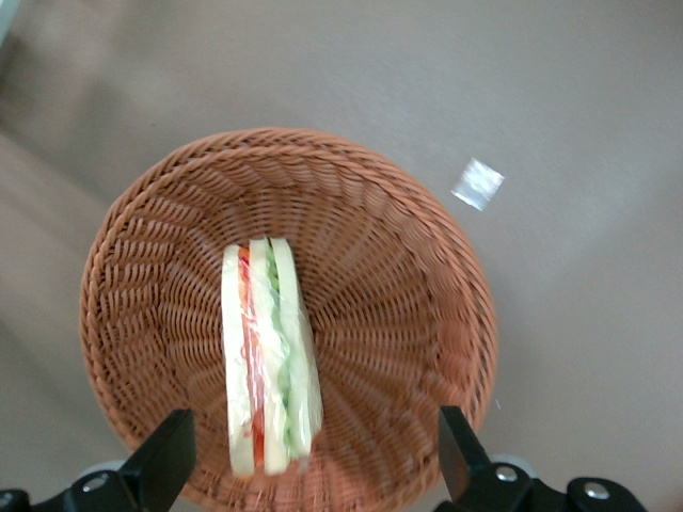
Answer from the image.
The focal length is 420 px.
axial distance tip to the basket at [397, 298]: 15.0 cm.
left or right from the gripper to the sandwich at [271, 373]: Left.
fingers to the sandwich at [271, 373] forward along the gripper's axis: 7.4 cm.
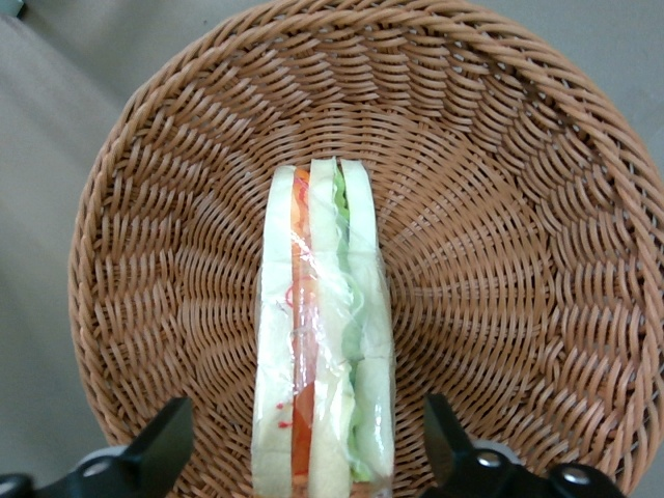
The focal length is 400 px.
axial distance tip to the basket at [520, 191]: 5.9 cm.
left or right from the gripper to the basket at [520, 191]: Right.
